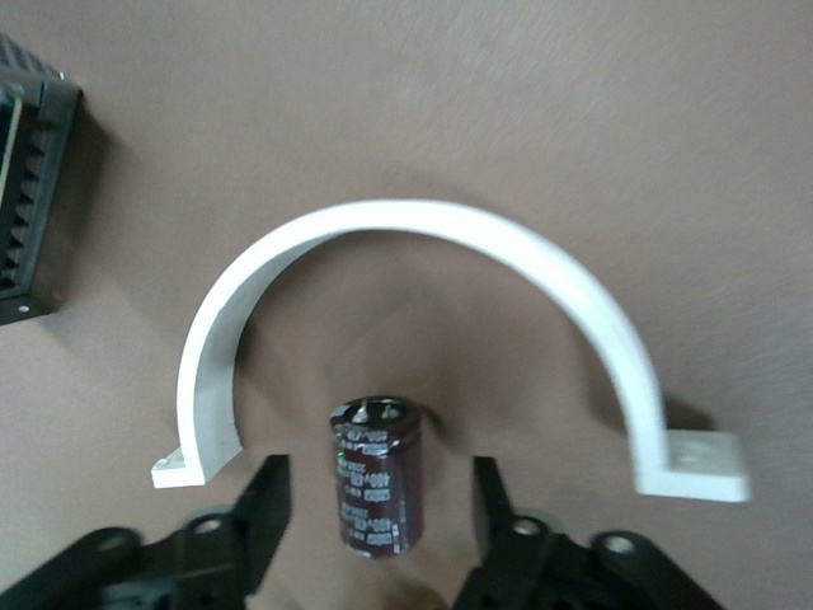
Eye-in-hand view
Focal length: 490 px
Need depth of the white curved clamp from the camera. Roughly is fine. Answer in a sentence. -> The z-distance from the camera to the white curved clamp is 14 cm.
Need depth of the dark capacitor from the camera. Roughly is fine. Answer in a sentence. -> The z-distance from the camera to the dark capacitor is 15 cm.
Not the length, the width: how wide is the dark capacitor? Roughly is fine. Answer in a sentence. -> The real width of the dark capacitor is roughly 3 cm.
real length of the dark capacitor? Roughly is fine. Answer in a sentence. -> The longest side of the dark capacitor is approximately 5 cm.
